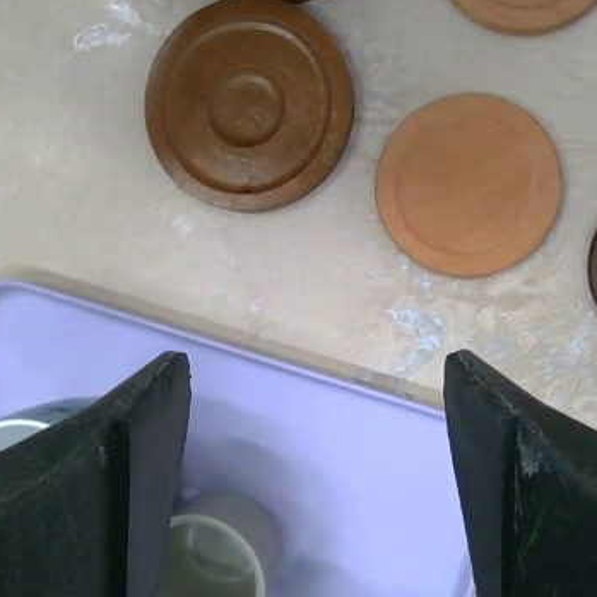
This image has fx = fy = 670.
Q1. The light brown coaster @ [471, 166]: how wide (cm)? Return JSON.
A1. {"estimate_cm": 8.9}

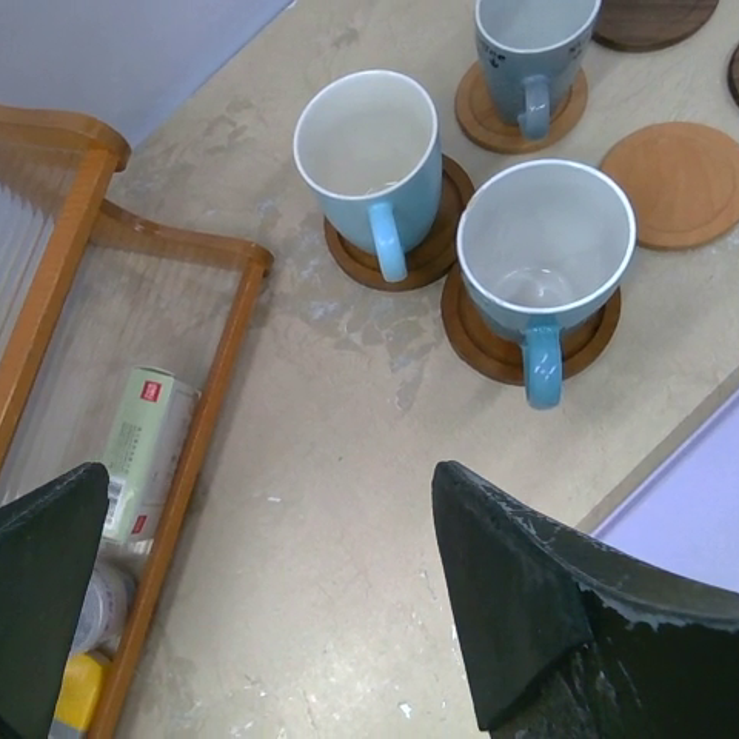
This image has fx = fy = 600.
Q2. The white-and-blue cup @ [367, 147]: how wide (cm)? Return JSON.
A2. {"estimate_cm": 10.2}

